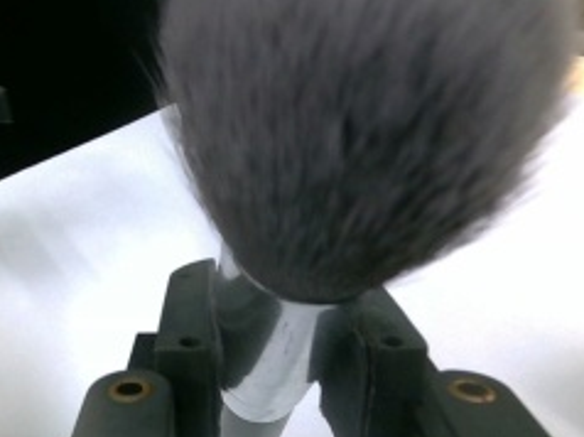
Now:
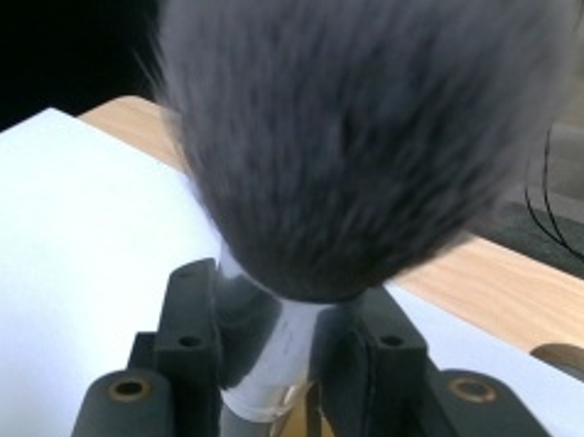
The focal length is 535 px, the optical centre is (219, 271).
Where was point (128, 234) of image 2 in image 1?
hidden
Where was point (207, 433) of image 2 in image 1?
on the gripper
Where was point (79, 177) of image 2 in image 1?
hidden
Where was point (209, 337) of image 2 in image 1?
on the gripper
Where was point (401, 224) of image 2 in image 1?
on the gripper
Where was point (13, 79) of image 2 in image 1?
hidden
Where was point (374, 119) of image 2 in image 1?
on the gripper
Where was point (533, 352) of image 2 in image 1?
out of view
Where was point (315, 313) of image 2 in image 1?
on the gripper
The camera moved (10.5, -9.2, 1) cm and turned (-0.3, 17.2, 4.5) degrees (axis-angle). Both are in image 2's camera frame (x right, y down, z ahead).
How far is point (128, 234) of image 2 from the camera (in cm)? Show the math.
Match in image 1: hidden, so can't triangulate
Depth by eye ≈ 41.4 cm
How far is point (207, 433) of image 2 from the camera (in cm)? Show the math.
Match in image 1: it moves with the camera, so can't triangulate
Depth by eye ≈ 7.9 cm
